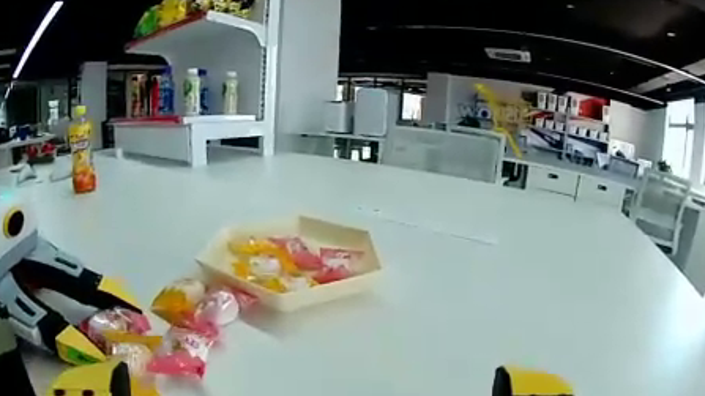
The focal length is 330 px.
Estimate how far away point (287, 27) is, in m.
2.776
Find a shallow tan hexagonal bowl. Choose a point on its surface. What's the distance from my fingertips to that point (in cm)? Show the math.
Where the fingertips would meet: pixel (337, 346), depth ≈ 12.8 cm
Shallow tan hexagonal bowl: pixel (317, 232), depth ≈ 46.8 cm
Forward = object depth - fingertip depth = 46.8 - 12.8 = 34.0 cm
Right of the fingertips ≈ 0.0 cm
Down from the fingertips ≈ -2.5 cm
Distance = √(forward² + right² + down²) = √(34.0² + 0.0² + (-2.5)²) = 34.1 cm
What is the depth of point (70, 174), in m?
0.928
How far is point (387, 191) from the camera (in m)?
0.824
